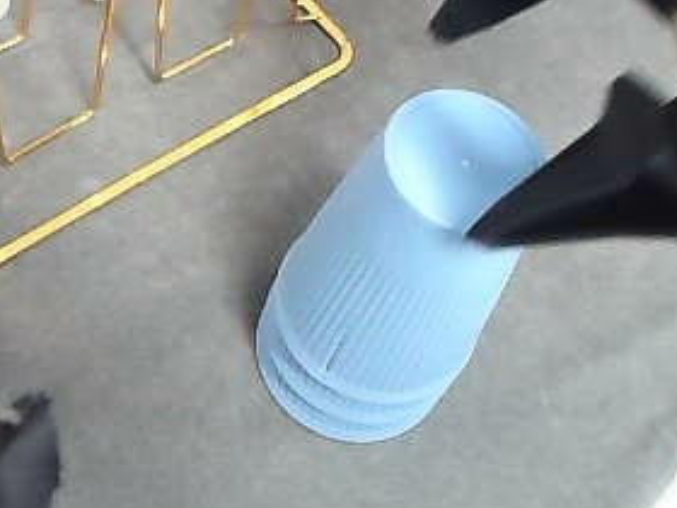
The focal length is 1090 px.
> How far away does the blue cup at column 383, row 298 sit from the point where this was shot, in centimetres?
I'd say 37.5 cm.
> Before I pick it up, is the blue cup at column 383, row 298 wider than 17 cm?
No.
